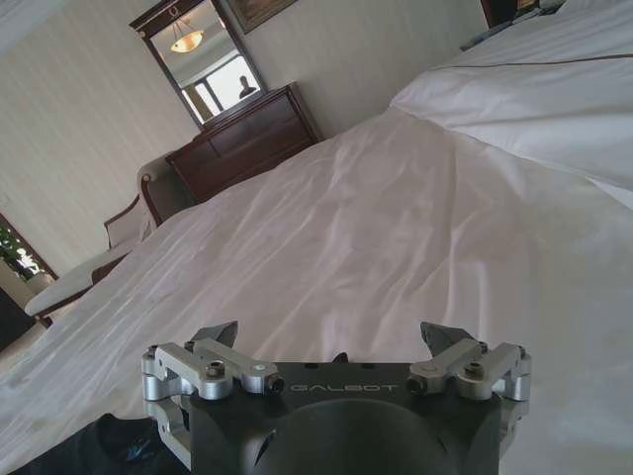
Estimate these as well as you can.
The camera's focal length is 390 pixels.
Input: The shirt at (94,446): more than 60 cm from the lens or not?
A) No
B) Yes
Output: A)
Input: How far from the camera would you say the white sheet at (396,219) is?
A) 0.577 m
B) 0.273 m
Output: A)
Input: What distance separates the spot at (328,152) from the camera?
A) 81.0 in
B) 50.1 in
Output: B)
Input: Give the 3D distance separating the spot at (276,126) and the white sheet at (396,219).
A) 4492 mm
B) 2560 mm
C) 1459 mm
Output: B)
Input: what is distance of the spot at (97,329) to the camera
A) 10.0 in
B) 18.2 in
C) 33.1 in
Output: C)
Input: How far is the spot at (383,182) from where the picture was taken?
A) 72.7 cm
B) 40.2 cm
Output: A)
